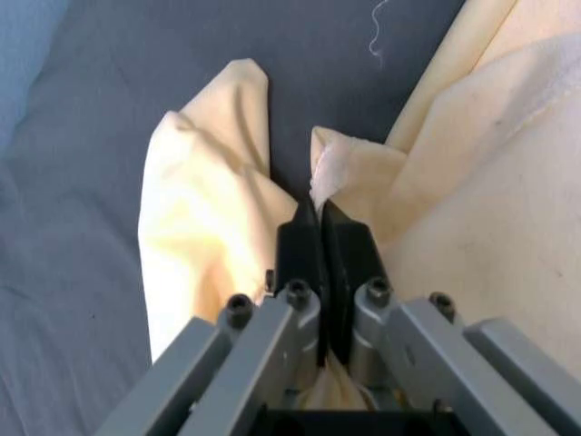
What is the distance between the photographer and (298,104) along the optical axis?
16.4 centimetres

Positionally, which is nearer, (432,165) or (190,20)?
(432,165)

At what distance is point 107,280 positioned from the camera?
0.831 ft

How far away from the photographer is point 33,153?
303mm

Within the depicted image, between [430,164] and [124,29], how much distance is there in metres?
0.241

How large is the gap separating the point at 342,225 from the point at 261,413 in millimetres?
64

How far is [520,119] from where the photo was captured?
0.117m

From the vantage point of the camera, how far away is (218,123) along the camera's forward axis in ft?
0.481

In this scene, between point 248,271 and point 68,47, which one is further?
point 68,47

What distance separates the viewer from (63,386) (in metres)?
0.276

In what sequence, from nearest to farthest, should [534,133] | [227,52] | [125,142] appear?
[534,133], [227,52], [125,142]

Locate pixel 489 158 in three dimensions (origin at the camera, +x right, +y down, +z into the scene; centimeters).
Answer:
(8.5, -2.0, 12.3)

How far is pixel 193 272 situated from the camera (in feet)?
0.469

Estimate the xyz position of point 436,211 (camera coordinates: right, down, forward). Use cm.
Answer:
(6.7, -0.3, 13.4)

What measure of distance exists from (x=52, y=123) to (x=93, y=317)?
0.151 meters

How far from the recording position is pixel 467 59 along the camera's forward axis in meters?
0.129

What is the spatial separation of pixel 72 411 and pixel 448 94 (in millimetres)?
351

